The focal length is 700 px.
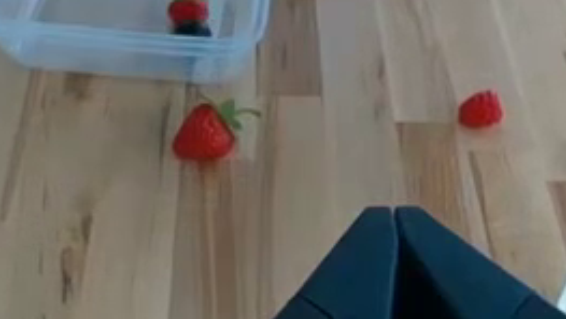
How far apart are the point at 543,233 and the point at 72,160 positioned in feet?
0.922

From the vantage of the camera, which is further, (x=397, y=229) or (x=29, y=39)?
(x=29, y=39)

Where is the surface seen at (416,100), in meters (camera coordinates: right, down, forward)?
(0.090, -0.040, 0.461)

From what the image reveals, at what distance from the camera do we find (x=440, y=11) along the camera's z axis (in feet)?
1.678

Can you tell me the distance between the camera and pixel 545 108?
46.9cm

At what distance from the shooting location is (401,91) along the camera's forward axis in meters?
0.464

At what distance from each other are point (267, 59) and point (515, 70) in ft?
0.581

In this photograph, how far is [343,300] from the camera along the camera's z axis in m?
0.074

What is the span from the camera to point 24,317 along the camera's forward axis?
1.172 ft

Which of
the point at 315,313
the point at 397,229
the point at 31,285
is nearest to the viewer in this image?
the point at 315,313

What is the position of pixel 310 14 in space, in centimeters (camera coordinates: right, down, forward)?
(2.1, -10.5, 49.5)

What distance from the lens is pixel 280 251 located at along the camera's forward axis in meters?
0.391

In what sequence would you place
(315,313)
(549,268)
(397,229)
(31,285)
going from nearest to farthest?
(315,313)
(397,229)
(31,285)
(549,268)

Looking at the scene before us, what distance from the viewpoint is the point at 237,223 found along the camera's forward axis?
1.306ft

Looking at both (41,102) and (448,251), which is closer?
(448,251)

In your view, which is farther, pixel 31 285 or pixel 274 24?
pixel 274 24

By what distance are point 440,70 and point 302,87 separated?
3.95 inches

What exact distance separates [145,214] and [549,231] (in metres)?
0.238

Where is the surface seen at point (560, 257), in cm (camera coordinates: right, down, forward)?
(16.4, 5.8, 40.6)

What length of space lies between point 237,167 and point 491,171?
0.523 feet

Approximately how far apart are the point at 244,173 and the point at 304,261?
0.065 m

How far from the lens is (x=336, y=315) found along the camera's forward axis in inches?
2.78

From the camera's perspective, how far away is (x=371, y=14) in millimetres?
502
